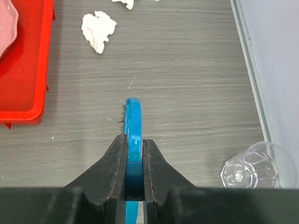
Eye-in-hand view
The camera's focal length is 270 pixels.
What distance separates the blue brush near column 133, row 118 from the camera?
12.6 centimeters
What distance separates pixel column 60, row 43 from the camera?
47.9 centimeters
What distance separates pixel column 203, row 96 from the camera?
49.9 centimeters
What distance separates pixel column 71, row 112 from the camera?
44.1 centimeters
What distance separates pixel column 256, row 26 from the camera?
58.0 centimeters
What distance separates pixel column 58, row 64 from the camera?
46.5 centimeters
